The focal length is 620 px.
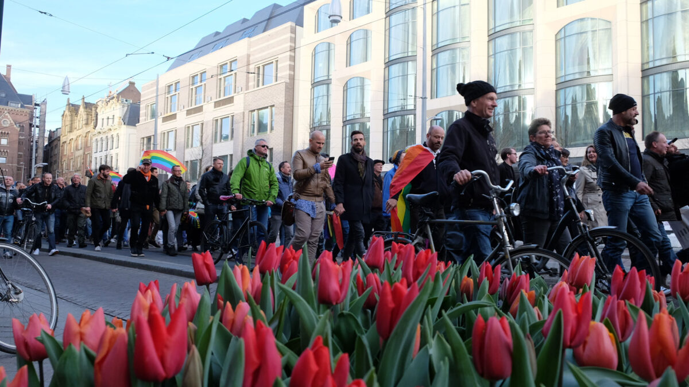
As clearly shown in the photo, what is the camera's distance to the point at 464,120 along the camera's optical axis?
4.87 meters

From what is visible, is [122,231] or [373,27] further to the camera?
[373,27]

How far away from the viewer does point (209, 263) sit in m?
1.78

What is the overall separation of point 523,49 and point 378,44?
10720 mm

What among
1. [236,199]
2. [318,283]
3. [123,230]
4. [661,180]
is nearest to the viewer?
[318,283]

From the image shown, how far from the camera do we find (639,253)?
16.3 ft

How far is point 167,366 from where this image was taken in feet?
2.90

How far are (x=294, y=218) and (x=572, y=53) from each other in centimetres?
2395

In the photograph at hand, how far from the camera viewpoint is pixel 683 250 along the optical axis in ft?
21.1

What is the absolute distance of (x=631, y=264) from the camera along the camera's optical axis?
5008 millimetres

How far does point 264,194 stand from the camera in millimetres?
9508

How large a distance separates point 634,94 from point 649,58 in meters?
1.63

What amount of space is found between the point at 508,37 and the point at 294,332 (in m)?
31.1

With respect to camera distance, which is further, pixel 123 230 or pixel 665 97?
pixel 665 97

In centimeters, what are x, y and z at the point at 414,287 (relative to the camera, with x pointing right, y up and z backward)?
(13, -18, -120)

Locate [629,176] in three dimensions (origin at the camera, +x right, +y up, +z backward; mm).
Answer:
(2514, 147, -5477)

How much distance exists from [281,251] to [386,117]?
35.5 meters

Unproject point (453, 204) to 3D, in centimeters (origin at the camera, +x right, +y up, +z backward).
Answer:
(87, -9, -494)

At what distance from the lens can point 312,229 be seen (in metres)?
7.84

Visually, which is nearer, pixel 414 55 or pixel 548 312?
pixel 548 312

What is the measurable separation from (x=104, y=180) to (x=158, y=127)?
156ft

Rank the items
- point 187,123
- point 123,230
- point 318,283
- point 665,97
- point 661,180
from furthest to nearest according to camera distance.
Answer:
point 187,123
point 665,97
point 123,230
point 661,180
point 318,283

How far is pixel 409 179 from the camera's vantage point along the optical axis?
6.98 metres
